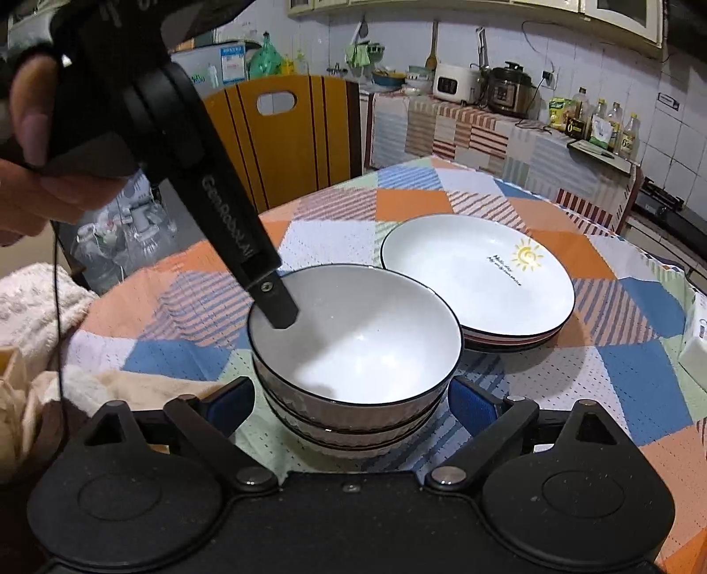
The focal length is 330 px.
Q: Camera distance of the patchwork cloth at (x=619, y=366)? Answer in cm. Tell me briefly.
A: Maybe 25.9cm.
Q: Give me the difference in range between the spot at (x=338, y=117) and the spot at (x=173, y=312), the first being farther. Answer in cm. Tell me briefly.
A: Roughly 36.7cm farther from the camera.
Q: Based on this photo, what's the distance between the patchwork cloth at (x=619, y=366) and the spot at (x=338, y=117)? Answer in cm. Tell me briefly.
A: ~74.2cm
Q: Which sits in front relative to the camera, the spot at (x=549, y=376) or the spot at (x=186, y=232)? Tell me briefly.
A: The spot at (x=549, y=376) is closest.
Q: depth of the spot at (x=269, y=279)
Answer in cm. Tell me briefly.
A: It's about 14.4cm away.
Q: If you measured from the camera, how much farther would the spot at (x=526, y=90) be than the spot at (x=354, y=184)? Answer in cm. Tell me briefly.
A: The spot at (x=526, y=90) is farther by 58.7cm.
